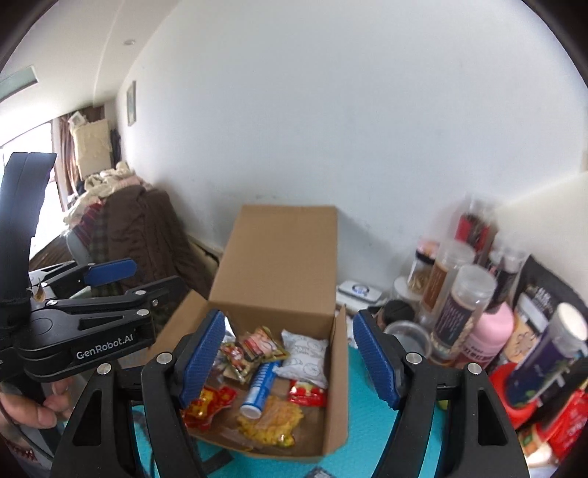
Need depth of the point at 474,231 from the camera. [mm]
270 mm
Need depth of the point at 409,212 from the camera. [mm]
388 mm
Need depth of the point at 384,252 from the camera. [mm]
459 mm
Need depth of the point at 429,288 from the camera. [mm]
291 mm
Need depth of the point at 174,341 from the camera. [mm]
294 mm
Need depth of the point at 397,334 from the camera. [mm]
308 mm
